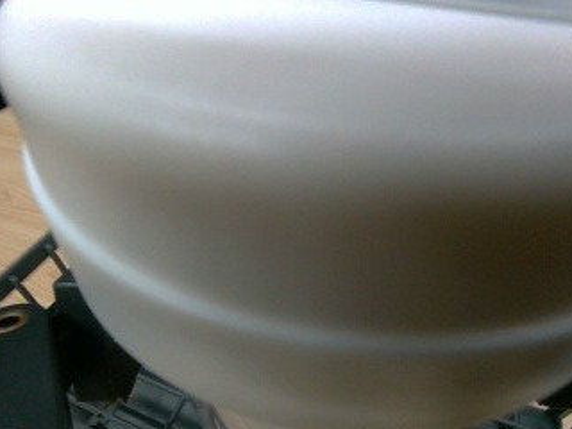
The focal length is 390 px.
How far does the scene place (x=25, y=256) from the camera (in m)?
0.16

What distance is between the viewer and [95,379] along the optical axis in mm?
73

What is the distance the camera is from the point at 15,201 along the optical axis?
1.137ft

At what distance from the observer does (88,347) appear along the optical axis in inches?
2.85

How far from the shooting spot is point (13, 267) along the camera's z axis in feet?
0.52

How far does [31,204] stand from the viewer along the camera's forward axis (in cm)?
34.3

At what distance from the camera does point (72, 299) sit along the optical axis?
7.2cm
